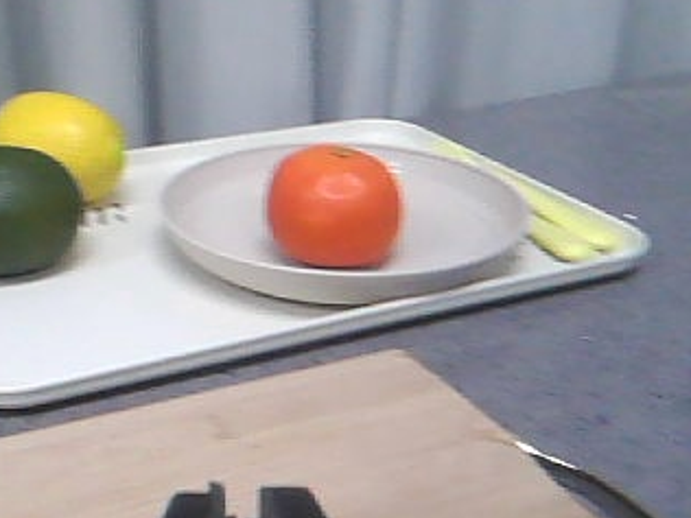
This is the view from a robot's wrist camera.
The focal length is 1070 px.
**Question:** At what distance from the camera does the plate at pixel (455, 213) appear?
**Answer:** 0.638 m.

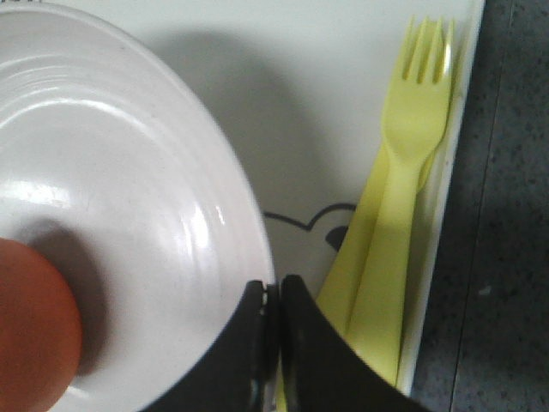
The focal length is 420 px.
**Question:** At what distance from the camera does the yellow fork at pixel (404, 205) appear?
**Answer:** 0.168 m.

